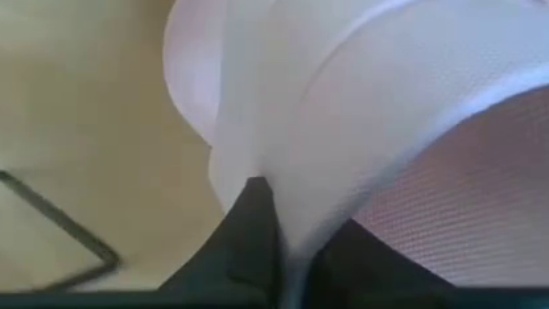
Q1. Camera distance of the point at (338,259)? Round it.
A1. Somewhere near 3 inches.

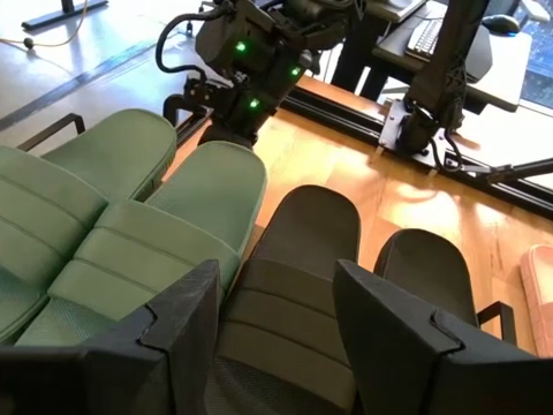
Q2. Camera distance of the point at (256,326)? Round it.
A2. Somewhere near 8 inches.

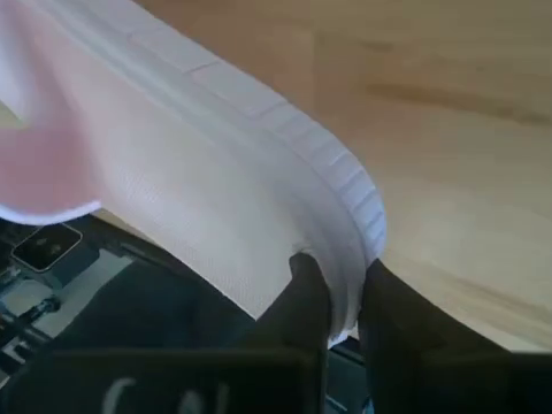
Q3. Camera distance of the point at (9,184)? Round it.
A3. Somewhere near 8 inches.

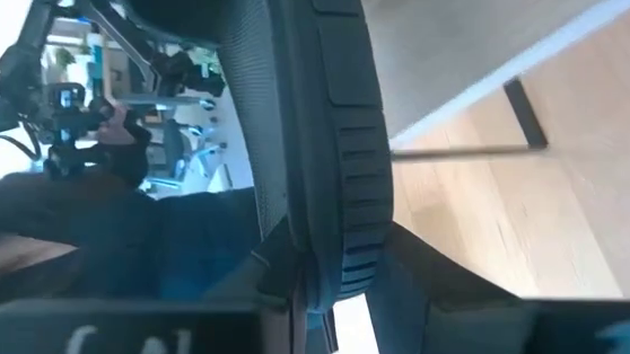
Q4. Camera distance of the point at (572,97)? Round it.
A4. Somewhere near 9 inches.

